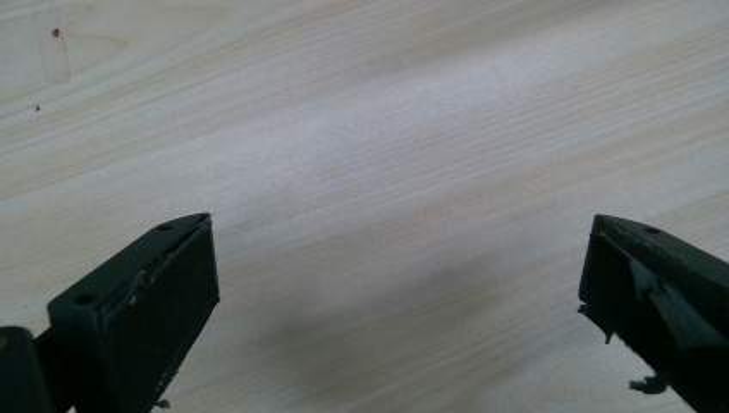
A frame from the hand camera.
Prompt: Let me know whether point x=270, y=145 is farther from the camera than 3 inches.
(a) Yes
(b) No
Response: (a) Yes

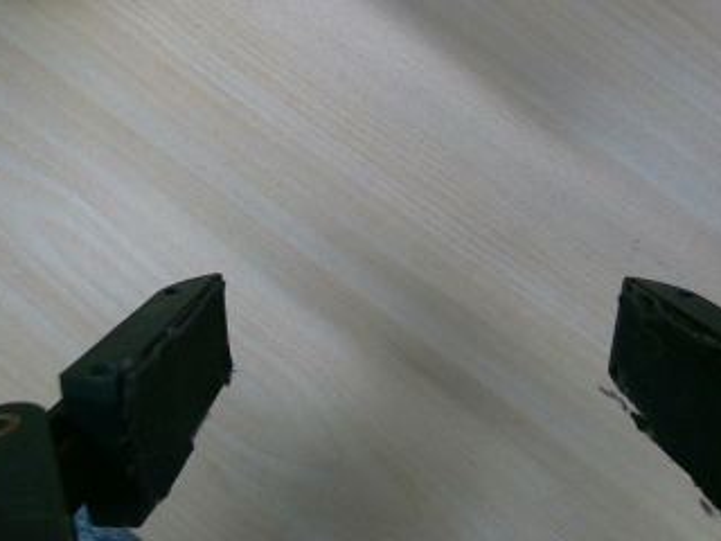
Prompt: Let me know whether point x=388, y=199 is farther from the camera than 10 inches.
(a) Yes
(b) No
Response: (b) No

